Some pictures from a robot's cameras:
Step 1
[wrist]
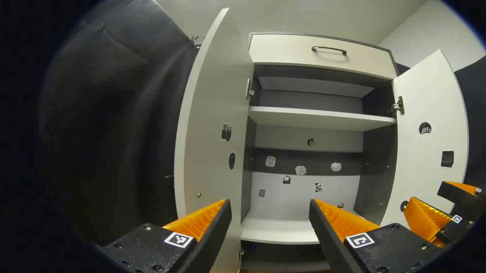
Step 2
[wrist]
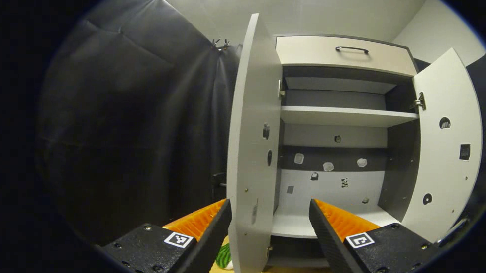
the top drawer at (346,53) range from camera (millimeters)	366
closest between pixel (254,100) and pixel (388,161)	pixel (254,100)
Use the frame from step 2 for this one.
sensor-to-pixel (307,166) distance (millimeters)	630
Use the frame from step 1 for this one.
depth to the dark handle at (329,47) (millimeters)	375
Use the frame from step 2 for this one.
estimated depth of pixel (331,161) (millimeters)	592
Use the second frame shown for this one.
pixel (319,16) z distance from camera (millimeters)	895
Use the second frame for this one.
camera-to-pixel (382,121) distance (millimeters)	404
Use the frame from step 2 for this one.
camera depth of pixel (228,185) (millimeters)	209
